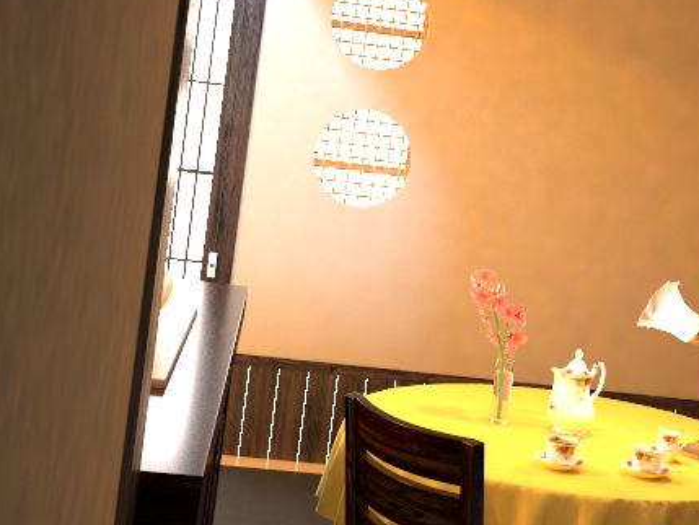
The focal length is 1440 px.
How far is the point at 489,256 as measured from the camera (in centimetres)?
631

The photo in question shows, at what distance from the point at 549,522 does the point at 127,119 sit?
7.44ft

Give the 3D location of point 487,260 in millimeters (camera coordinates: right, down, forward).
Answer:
(605, -10, 6307)

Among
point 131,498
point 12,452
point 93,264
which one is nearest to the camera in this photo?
point 12,452

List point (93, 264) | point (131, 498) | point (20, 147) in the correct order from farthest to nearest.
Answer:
point (131, 498) > point (93, 264) > point (20, 147)

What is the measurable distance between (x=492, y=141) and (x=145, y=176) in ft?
14.1

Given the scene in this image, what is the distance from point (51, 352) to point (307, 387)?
498 cm

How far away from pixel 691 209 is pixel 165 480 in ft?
14.0

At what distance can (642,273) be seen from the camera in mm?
6341

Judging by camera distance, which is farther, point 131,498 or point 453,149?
point 453,149

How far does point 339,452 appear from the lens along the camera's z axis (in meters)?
4.23

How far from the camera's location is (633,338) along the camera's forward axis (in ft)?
20.9

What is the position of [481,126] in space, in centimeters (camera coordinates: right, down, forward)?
(57, -59, 623)

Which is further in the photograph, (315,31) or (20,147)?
(315,31)

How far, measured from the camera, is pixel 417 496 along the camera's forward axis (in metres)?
3.13

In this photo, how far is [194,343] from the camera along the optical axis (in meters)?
3.65

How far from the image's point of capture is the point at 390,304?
6319 millimetres

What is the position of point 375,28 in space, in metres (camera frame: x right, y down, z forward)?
(0.18, -1.68, 10.33)

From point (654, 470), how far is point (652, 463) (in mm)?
19

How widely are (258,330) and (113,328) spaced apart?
4415 mm

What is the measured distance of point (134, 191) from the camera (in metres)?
1.93

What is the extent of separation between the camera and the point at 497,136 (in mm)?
6240
